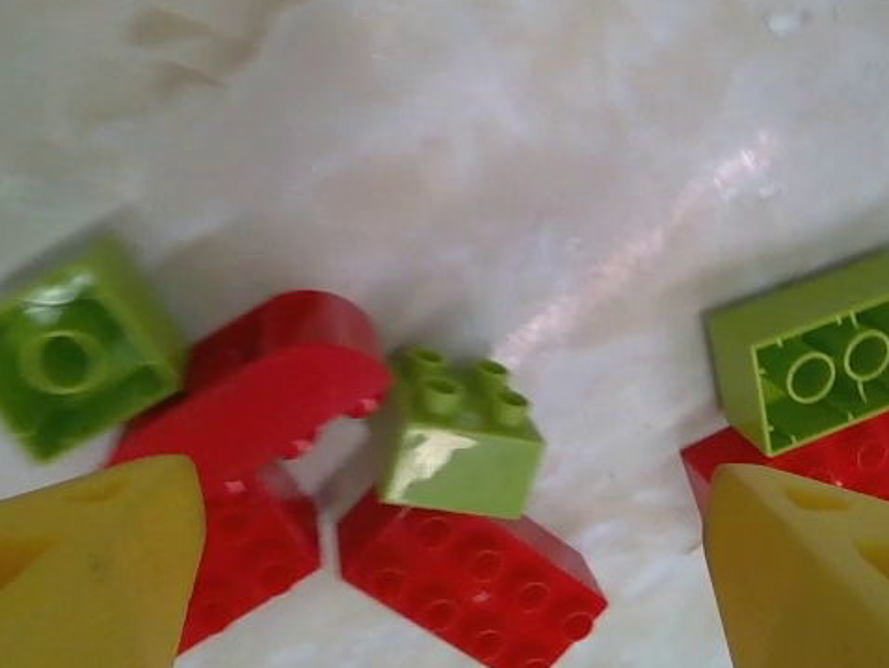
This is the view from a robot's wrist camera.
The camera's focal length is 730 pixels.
From the small lime brick at (58,347), how far is the tilted lime brick at (458,430)? Measure in cm. Round it.
=> 8
Which is closer to the camera if you compare the low red brick at (834,458) and the red arched brick at (266,378)?
=> red arched brick
which one closer to camera, the flat red brick at (471,575) or the small lime brick at (58,347)?
=> small lime brick
Work out how far the long lime brick at (849,360) is from the camera's viewpoint. Measure in cm. Round it.
=> 18
From the camera, how far is the tilted lime brick at (458,430)? Measure in cm. Round it.
=> 15
